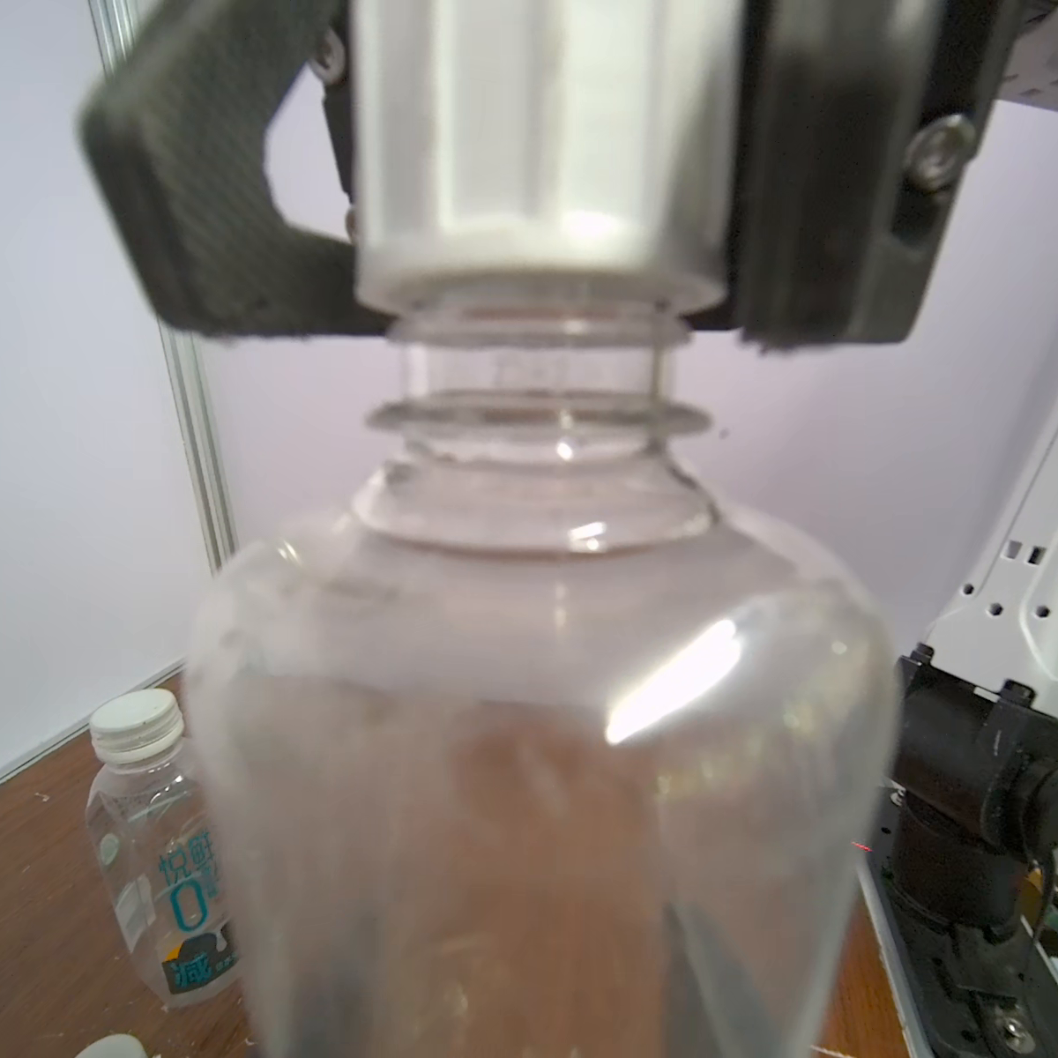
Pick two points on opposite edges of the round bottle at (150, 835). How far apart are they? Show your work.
True size ≈ 16.9 cm
Endpoints: (115, 699), (194, 1002)
Size in the image = √((194 - 115)² + (1002 - 699)²) = 313 px
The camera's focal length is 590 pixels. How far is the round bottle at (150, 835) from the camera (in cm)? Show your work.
Distance = focal length × true size / size in the image = 590 × 16.9 / 313 = 31.9 cm
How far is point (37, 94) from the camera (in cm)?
53.1
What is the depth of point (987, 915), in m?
0.330
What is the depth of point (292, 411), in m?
0.678
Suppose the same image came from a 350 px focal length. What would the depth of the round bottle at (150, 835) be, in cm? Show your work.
Distance = focal length × true size / size in the image = 350 × 16.9 / 313 = 18.9 cm
